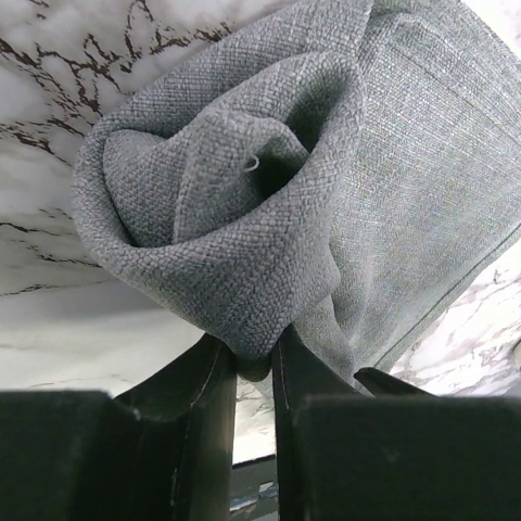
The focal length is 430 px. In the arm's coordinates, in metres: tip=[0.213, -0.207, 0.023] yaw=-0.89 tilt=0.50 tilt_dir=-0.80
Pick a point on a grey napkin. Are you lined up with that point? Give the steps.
Grey napkin: pixel (322, 176)
Spot straight below the gripper: (240, 294)
Gap right in the image ≈ 0.013 m
Gap up in the image ≈ 0.065 m
Image right, in the arm's axes = (cos(yaw), sin(yaw)) = (cos(-0.89), sin(-0.89)) = (0.629, -0.777)
Image up, in the arm's axes = (-sin(yaw), cos(yaw)) = (0.777, 0.629)
Move = gap right · image right + gap up · image up = 0.013 · (0.629, -0.777) + 0.065 · (0.777, 0.629) = (0.059, 0.031) m
Target = tip + move = (0.213, -0.207) + (0.059, 0.031) = (0.272, -0.176) m
Distance to move = √(0.059² + 0.031²) = 0.067 m
Lined up (within 0.02 m)? 0.067 ≥ 0.02, so no
